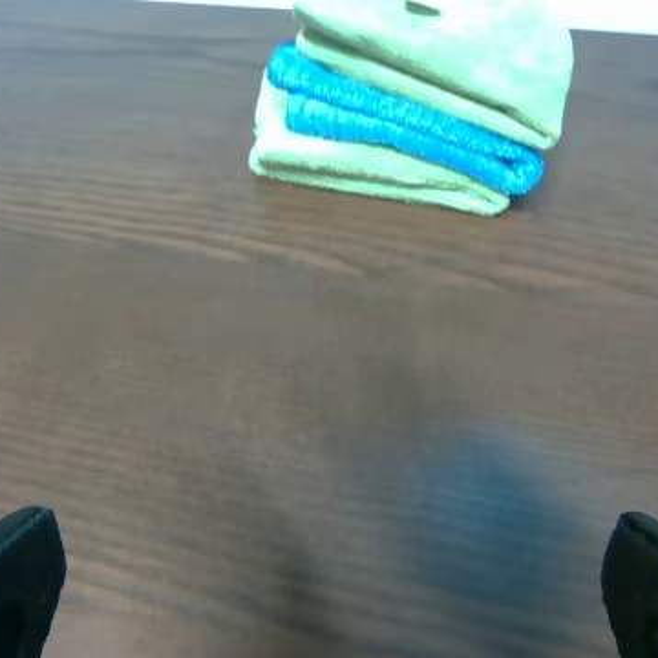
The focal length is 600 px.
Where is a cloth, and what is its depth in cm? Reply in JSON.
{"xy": [342, 110], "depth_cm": 32.1}
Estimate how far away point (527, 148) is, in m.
0.316
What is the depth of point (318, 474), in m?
0.240
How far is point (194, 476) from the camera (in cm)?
24.0
